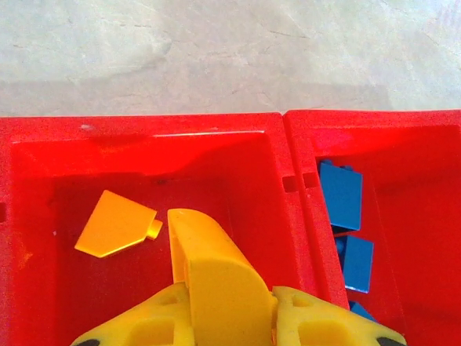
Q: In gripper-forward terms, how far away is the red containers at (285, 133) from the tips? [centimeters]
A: 7 cm.
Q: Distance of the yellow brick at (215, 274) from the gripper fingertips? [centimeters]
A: 3 cm.
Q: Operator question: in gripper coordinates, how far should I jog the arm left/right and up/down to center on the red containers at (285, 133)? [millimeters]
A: 24 mm to the right, then 32 mm up.
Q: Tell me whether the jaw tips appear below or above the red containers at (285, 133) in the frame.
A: Below.
